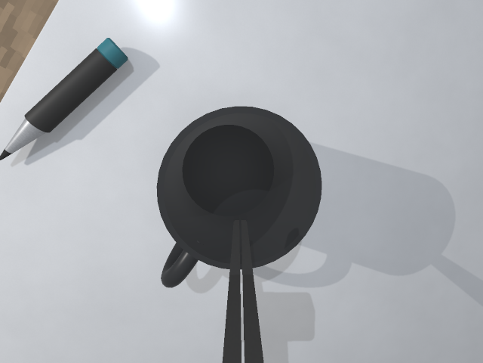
(1) In which direction and by how much should the end effector translate sideways to align with the spot at pixel column 143, row 158?
Solution: 7.2 cm left
(2) Say the depth of the marker @ column 68, row 94.
Solution: about 15.6 cm
(3) Question for the scene: gripper goes 20 cm ahead in its facing direction — is the mug @ column 236, row 189 still beyond it?
Solution: nope
(4) Side of the marker @ column 68, row 94 with respect to the end effector: left or right?
Solution: left
(5) Do I correct left or right to get aligned with the spot at pixel column 202, row 212?
Solution: left
(6) Suppose you drive the end effector forward by 10 cm. Would you still come up short of the spot at pixel column 202, row 212?
Solution: nope
(7) Are you pointing at the mug @ column 236, row 189 closely enough that the miss is under 2.8 cm?
Solution: nope
(8) Is the spot at pixel column 259, row 41 on the gripper's right or left side?
Solution: right
